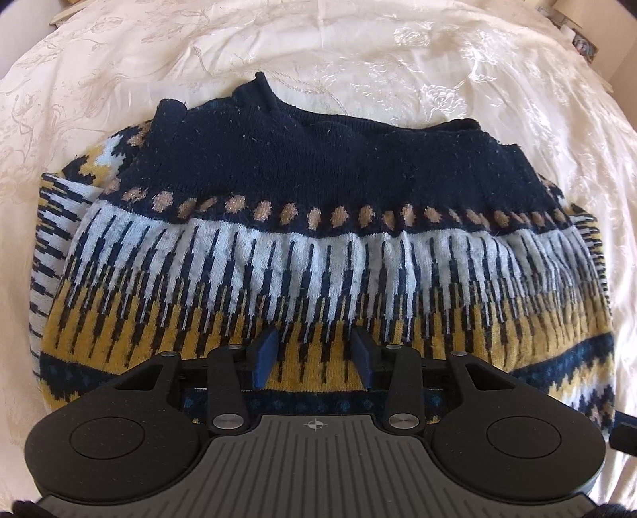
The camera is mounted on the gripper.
Looking at pixel column 547, row 136 and pixel column 431, row 353, what sits nearer the lens is pixel column 431, row 353.
The z-distance from the camera to pixel column 161, row 239 is 5.3 inches.
As far as I can tell, pixel column 233, row 263 is 5.2 inches from the camera.
Between pixel column 514, row 391 and pixel column 422, row 336, the one closer to the camera is pixel column 514, row 391.
